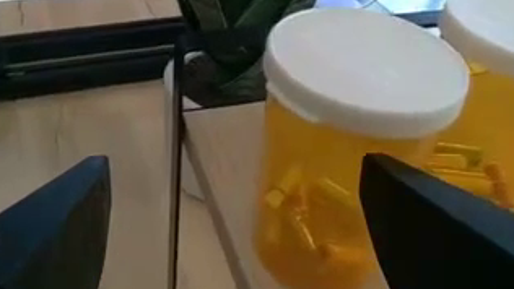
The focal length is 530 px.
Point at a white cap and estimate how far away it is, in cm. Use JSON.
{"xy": [366, 75], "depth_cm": 11.4}
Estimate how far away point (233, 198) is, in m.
0.17
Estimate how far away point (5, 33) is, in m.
0.52
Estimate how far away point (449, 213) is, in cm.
7.7
